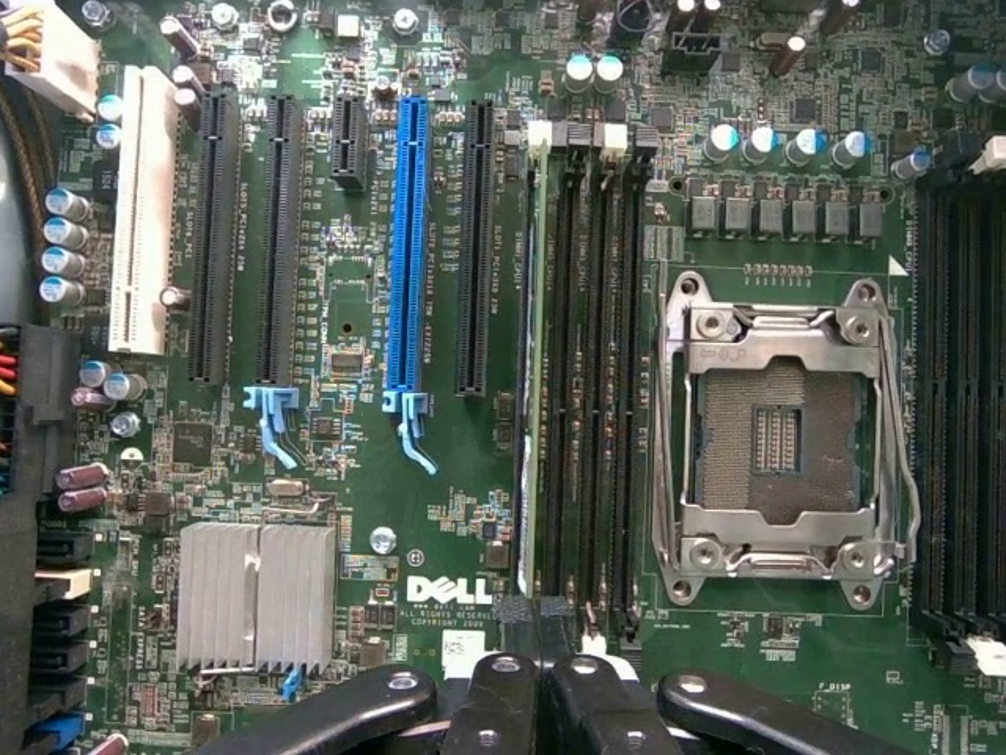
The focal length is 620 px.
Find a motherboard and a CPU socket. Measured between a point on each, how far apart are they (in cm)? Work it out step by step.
Motherboard: at (459, 315), depth ≈ 19.4 cm
CPU socket: at (783, 475), depth ≈ 19.3 cm
Difference across the image ≈ 11.3 cm
Depth difference = 19.4 − 19.3 = 0.1 cm
Straight-line distance = √(difference across the image² + depth difference²) = √(11.3² + 0.1²) = 11.3 cm
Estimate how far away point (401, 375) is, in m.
0.190
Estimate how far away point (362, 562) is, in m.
0.195
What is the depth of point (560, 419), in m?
0.194
